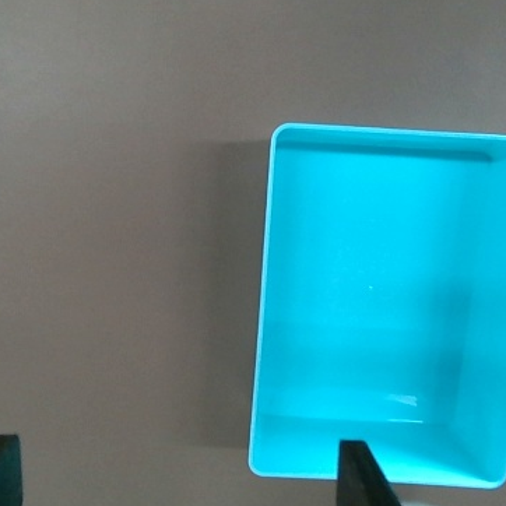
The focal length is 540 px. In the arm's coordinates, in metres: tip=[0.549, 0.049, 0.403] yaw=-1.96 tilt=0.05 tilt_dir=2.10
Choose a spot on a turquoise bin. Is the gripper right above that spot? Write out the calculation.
Turquoise bin: at (404, 243)
Spot straight below the gripper: (218, 248)
Offset right in the picture ≈ 0.193 m
Offset up in the picture ≈ 0.004 m
Picture right, in the arm's axes = (cos(yaw), sin(yaw)) = (cos(-1.96), sin(-1.96)) = (-0.379, -0.925)
Picture up, in the arm's axes = (-sin(yaw), cos(yaw)) = (0.925, -0.379)
Move = offset right × picture right + offset up × picture up = 0.193 × (-0.379, -0.925) + 0.004 × (0.925, -0.379) = (-0.069, -0.180) m
New position = tip + move = (0.549, 0.049) + (-0.069, -0.180) = (0.480, -0.131) m
Distance to move = √((-0.069)² + (-0.180)²) = 0.193 m
Lined up (within 0.02 m)? 0.193 ≥ 0.02, so no
